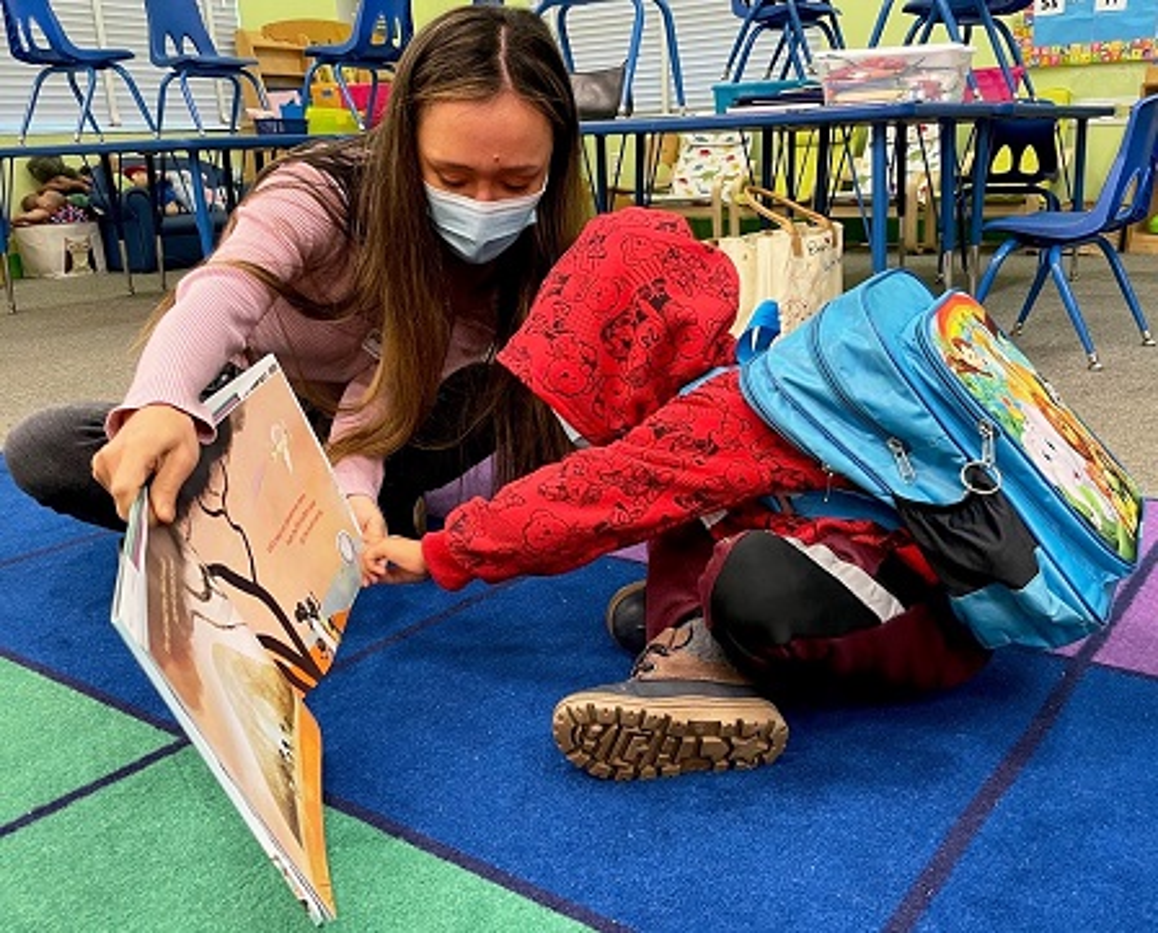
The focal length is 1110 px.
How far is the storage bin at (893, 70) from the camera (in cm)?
224.8
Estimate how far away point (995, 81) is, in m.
3.436
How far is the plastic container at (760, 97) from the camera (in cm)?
267.8
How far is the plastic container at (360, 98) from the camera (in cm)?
508.6
